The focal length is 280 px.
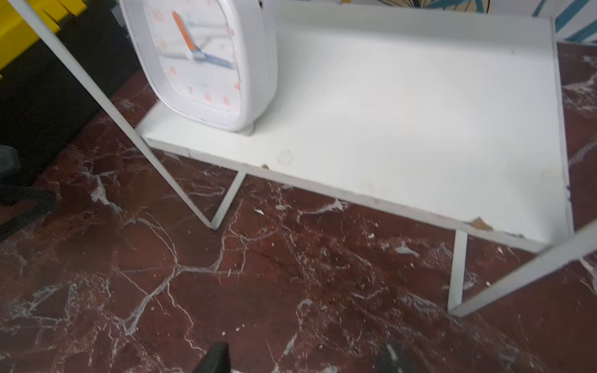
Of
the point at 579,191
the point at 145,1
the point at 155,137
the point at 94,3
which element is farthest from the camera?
the point at 94,3

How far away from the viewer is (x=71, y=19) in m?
0.43

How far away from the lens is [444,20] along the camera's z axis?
24.8cm

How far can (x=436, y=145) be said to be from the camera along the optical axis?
181 mm

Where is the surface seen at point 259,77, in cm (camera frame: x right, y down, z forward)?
(-2.4, -6.2, 17.4)

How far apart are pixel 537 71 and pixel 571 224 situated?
116 millimetres

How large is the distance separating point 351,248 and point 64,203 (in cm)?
41.8

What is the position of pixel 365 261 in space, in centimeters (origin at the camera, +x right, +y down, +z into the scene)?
(7.5, 7.9, 31.2)

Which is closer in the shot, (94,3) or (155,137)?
(155,137)

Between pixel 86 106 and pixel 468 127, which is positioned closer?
pixel 468 127

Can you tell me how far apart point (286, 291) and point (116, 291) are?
20.6 cm

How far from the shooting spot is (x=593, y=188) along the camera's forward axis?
321 millimetres

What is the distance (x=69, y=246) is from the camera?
0.38 metres

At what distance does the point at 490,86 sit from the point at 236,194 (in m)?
0.30

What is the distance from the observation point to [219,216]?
0.37m

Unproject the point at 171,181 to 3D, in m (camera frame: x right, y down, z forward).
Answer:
(-0.122, -0.004, 0.270)

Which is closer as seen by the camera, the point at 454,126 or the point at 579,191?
the point at 454,126

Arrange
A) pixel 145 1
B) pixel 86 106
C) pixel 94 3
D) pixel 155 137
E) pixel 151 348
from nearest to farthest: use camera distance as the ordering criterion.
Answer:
1. pixel 145 1
2. pixel 155 137
3. pixel 151 348
4. pixel 94 3
5. pixel 86 106

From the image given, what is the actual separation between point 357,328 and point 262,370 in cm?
10.2

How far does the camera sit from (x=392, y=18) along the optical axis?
0.854ft

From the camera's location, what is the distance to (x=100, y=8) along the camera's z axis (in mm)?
463

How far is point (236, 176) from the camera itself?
0.40 m

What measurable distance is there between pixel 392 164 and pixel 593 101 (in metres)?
0.41
